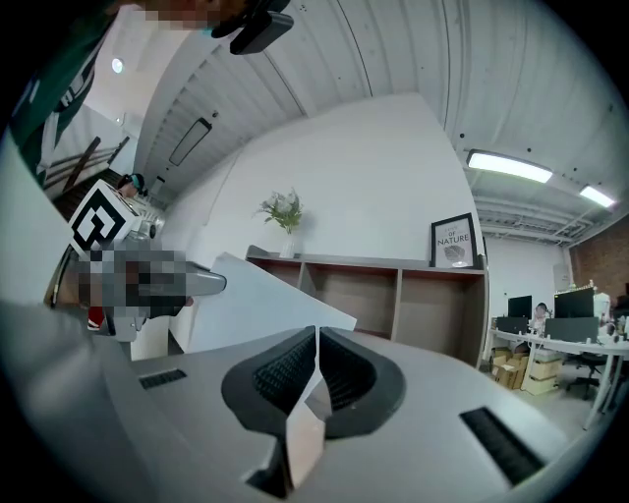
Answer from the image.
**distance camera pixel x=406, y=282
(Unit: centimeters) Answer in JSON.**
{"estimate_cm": 48.6}

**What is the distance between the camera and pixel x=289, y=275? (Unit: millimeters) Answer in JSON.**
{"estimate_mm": 687}

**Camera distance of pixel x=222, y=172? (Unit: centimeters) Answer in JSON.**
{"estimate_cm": 160.5}

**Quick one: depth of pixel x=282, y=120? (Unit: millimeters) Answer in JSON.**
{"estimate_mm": 1397}

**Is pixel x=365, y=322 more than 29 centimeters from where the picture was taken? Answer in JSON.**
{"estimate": true}

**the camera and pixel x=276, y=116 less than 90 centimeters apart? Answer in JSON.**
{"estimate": false}

